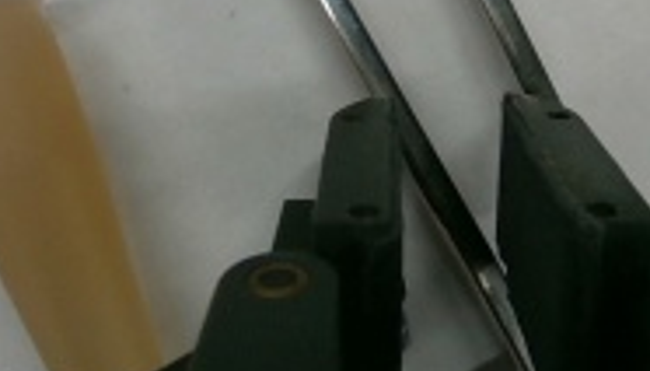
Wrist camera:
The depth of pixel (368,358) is 0.08 m.
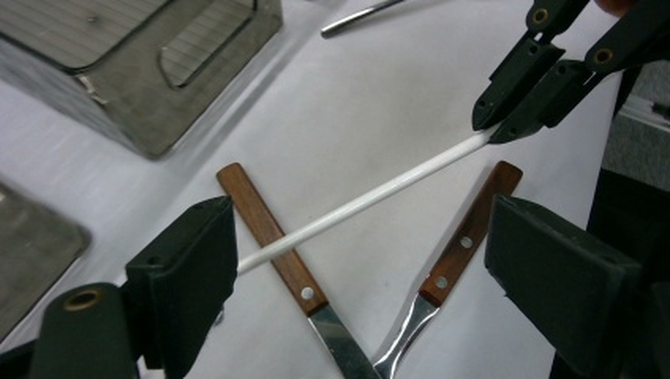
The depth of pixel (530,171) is 0.21 m.
